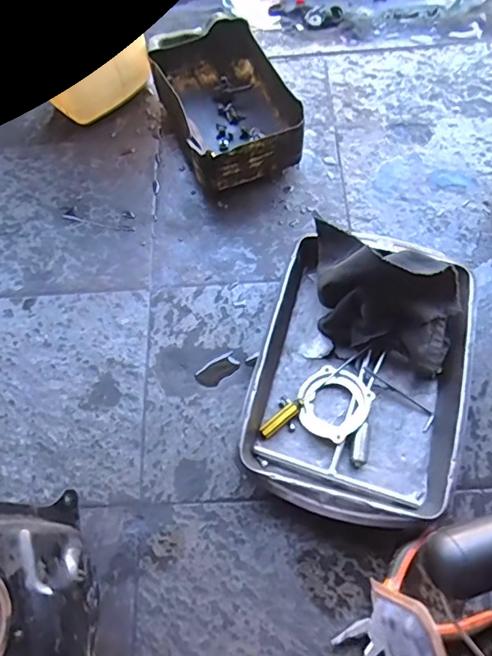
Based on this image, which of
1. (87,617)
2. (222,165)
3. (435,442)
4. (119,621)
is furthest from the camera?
(222,165)

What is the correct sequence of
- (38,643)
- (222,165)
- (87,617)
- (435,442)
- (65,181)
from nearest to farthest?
1. (38,643)
2. (87,617)
3. (435,442)
4. (222,165)
5. (65,181)

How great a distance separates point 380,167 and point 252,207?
0.212 meters

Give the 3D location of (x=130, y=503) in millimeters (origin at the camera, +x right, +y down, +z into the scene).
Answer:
(-137, 209, 597)

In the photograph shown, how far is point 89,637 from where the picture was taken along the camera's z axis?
1.464 ft

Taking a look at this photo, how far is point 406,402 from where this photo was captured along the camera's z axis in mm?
623

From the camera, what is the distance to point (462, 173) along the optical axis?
2.546ft

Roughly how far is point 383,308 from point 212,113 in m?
0.484

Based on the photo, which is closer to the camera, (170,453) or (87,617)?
(87,617)

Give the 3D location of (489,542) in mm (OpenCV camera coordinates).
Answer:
(96, 84, 198)

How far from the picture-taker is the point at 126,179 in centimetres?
81.2

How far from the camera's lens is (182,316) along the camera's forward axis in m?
0.701

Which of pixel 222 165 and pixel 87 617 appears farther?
pixel 222 165

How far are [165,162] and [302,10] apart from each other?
519 mm

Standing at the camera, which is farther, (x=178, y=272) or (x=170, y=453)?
(x=178, y=272)

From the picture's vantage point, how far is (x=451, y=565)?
0.200m

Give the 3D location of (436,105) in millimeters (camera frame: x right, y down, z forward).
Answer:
(319, -372, 840)

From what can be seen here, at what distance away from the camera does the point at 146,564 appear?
22.39 inches

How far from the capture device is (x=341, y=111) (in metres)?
0.850

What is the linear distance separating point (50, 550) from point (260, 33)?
3.264 ft

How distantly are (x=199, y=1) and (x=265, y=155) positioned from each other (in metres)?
0.576

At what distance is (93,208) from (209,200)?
0.183m

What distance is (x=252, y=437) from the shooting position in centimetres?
60.3
